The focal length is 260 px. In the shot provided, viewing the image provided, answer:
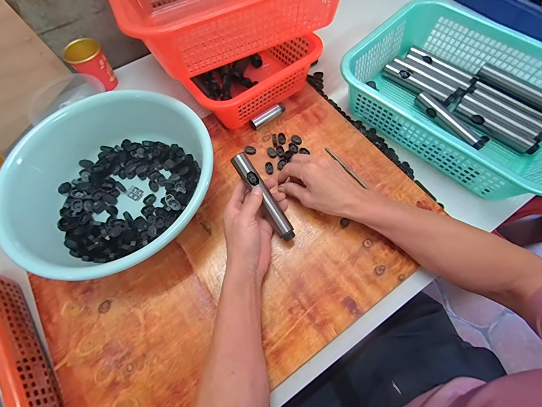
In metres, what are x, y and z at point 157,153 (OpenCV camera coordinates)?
(-0.209, -0.092, 0.475)

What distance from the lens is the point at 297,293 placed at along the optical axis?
38.4cm

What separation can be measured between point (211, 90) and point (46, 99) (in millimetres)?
343

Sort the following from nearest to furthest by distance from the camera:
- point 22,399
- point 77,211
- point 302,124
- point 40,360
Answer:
point 22,399 < point 40,360 < point 77,211 < point 302,124

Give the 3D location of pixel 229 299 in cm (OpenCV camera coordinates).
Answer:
(-5.4, 12.4, 33.1)

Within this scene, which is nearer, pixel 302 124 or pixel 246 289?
pixel 246 289

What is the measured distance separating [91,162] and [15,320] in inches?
10.34

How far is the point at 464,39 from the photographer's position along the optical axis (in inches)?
20.26

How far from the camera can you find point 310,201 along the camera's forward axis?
393 millimetres

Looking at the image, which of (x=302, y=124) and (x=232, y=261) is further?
(x=302, y=124)

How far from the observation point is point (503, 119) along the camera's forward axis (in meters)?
0.48

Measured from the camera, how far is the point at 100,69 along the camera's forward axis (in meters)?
0.54

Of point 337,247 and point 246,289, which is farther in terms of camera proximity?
point 337,247

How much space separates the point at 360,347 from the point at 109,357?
420 mm

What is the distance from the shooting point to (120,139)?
479 millimetres

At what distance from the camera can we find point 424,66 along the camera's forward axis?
547 mm

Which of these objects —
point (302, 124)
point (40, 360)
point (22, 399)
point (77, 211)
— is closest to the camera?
point (22, 399)

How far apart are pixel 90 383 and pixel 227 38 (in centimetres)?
53.3

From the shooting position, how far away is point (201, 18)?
36.2 centimetres

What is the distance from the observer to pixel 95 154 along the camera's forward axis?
471 millimetres

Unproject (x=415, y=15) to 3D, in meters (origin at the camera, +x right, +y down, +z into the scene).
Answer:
(0.293, -0.379, 0.520)

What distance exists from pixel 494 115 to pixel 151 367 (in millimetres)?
718

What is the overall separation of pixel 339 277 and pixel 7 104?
0.68m
